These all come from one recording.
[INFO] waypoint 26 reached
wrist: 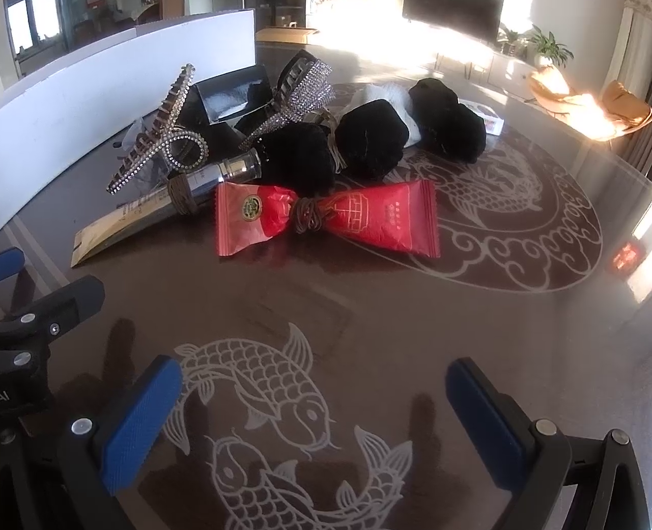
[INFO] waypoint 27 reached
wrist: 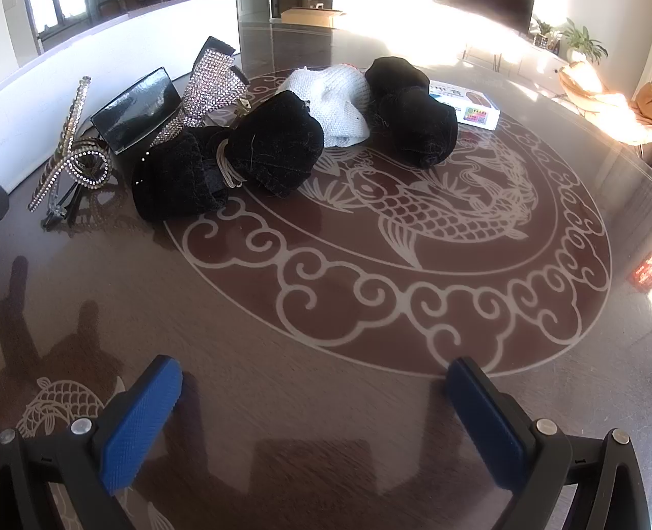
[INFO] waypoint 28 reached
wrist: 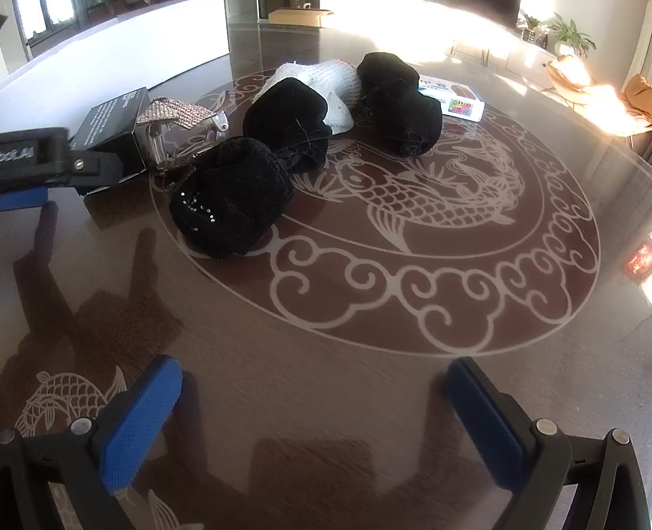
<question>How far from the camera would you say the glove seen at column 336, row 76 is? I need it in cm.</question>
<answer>20.7 cm</answer>
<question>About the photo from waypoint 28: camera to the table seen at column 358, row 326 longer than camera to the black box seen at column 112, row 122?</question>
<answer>No</answer>
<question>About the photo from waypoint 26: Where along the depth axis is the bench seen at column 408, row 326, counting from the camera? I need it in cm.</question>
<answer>14.9 cm</answer>
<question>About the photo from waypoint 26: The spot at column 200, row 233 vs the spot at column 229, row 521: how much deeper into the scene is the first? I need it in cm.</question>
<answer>9.6 cm</answer>
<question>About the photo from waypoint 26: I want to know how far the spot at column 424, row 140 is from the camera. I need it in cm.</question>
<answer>27.7 cm</answer>
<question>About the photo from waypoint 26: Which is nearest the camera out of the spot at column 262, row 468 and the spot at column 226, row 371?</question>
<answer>The spot at column 262, row 468</answer>
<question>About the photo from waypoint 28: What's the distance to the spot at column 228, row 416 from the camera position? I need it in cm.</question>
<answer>10.6 cm</answer>
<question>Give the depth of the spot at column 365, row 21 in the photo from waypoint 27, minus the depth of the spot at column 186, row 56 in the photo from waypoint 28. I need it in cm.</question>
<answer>192.4 cm</answer>
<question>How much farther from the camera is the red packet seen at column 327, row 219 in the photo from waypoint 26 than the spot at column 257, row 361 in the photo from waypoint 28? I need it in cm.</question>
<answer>4.5 cm</answer>
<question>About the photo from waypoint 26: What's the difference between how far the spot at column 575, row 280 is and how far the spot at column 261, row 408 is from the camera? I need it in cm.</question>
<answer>5.7 cm</answer>
